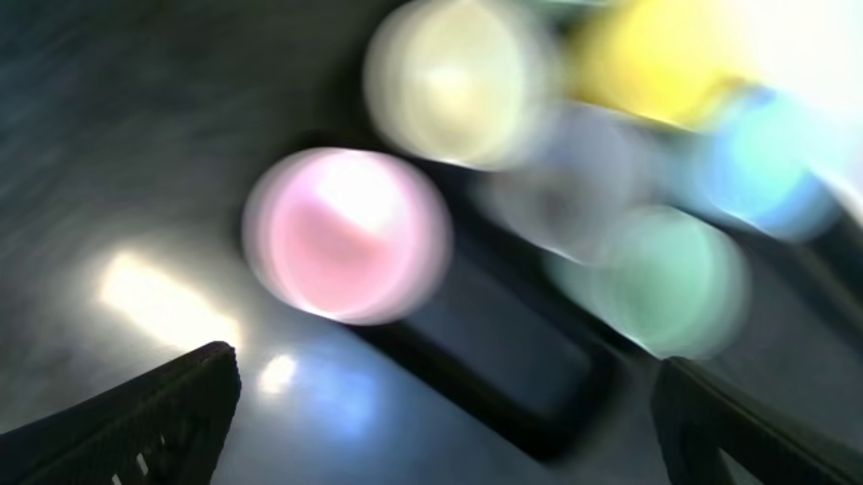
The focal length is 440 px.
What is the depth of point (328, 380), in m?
0.285
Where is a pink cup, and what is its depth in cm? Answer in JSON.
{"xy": [348, 236], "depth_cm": 21.5}
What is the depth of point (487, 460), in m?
0.316
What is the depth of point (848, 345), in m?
0.391
